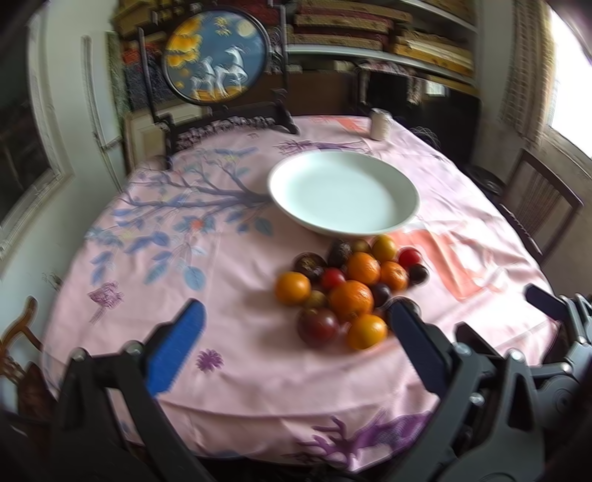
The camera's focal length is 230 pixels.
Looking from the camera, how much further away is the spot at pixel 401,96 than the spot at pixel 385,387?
Roughly 36.6 inches.

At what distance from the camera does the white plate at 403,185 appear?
Roughly 14.9 inches.

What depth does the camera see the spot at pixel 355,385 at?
Roughly 6.2 inches.

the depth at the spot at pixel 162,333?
Roughly 3.0 inches.

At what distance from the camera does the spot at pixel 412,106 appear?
Roughly 44.0 inches.

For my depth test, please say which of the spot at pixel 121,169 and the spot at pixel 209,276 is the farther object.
The spot at pixel 121,169.

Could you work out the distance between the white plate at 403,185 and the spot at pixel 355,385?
Roughly 13.5 inches.

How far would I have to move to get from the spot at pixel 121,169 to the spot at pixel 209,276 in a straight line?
Roughly 60.3 inches.

